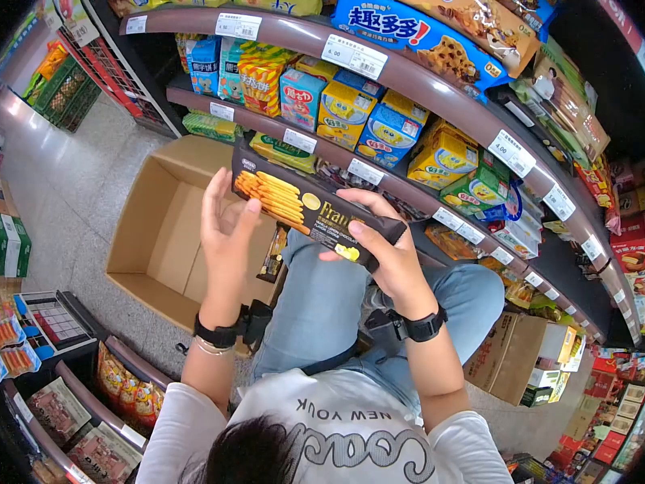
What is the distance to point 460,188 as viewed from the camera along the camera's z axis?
45.4 centimetres

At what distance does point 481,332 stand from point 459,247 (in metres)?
0.320

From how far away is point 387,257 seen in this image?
0.233 m

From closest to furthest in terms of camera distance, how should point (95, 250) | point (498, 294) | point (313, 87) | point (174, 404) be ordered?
point (174, 404), point (313, 87), point (498, 294), point (95, 250)

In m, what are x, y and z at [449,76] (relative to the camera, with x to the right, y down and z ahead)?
(0.152, -0.200, 0.222)

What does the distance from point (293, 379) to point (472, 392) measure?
1062 mm

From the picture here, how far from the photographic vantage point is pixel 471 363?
2.590 ft

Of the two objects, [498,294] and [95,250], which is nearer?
[498,294]

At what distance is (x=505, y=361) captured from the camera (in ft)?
2.056

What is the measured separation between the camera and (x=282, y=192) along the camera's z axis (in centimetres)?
25.8

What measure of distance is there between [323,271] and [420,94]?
0.297m

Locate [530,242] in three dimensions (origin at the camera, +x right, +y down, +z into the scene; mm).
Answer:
(567, 2, 503)

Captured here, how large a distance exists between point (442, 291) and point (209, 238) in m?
0.497

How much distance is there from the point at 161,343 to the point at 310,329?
2.659 feet

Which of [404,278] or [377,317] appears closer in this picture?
[404,278]

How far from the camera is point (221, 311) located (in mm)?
265

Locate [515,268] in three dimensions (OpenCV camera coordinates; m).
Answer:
(0.569, 0.079, 0.570)

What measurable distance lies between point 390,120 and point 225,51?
0.381 metres

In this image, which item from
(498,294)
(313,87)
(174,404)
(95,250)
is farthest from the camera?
(95,250)

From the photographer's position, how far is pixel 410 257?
0.808ft

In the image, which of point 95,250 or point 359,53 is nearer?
point 359,53

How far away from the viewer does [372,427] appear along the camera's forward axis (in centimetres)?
23.4

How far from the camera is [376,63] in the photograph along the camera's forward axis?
241mm
